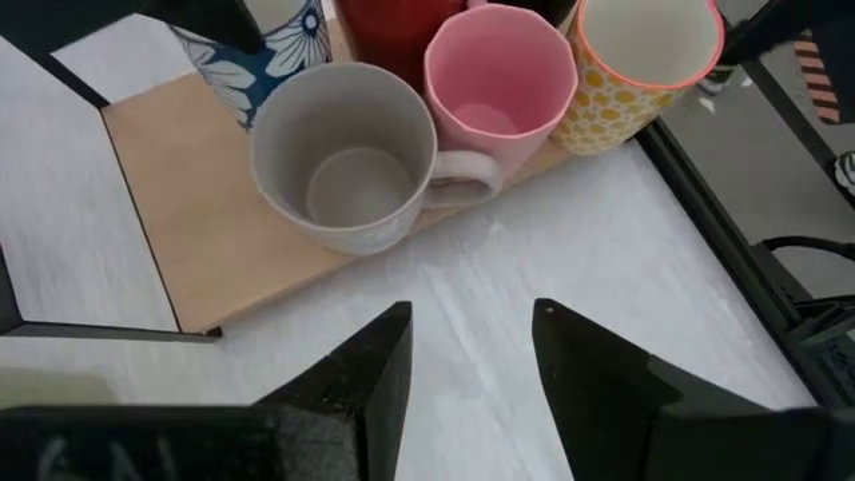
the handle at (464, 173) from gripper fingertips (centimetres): 14.3
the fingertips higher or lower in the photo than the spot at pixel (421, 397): higher
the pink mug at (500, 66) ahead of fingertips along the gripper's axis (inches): 8.4
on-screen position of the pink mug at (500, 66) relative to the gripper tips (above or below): above
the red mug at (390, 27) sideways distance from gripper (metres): left 0.034
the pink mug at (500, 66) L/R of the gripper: right
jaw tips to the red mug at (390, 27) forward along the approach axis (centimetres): 18.7
